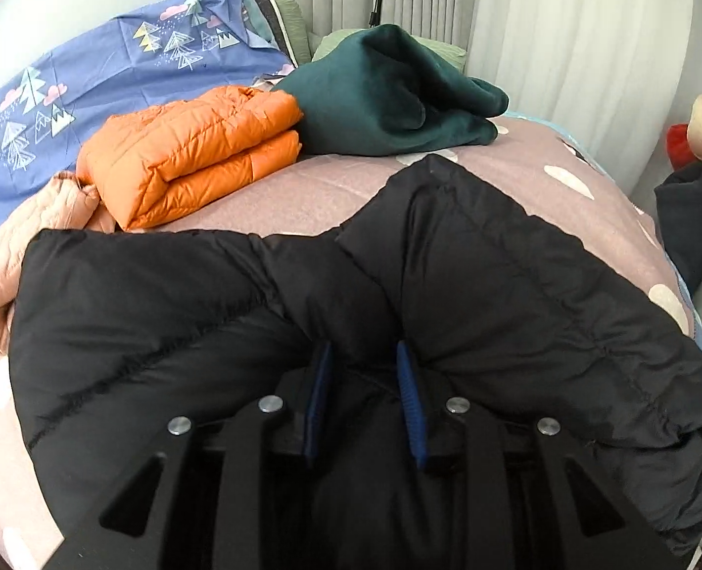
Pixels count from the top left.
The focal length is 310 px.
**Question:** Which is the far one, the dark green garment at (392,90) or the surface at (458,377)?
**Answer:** the dark green garment at (392,90)

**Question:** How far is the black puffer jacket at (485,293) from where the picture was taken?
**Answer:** ~10.0 cm

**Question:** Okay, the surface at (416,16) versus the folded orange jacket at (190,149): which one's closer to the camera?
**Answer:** the folded orange jacket at (190,149)

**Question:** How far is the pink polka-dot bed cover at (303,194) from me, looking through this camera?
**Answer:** ~25.8 cm

